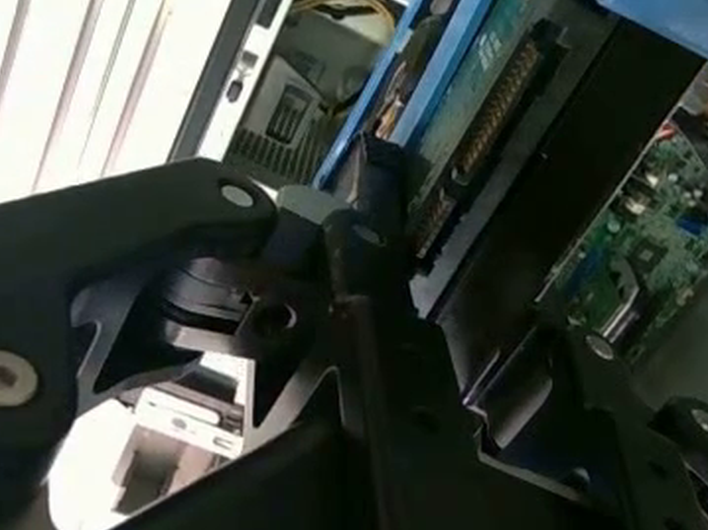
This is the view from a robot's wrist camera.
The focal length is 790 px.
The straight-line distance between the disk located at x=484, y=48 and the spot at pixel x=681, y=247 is 0.439 m.
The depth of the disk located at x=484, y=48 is 0.140 m.
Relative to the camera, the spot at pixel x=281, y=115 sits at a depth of 0.353 m.
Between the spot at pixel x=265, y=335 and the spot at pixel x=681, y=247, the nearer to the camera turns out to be the spot at pixel x=265, y=335.
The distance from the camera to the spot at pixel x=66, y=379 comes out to 0.072 m.
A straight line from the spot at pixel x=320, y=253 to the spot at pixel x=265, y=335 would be 0.015 m long.
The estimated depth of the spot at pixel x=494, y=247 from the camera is 0.127 m.
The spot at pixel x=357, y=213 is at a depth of 0.123 m.
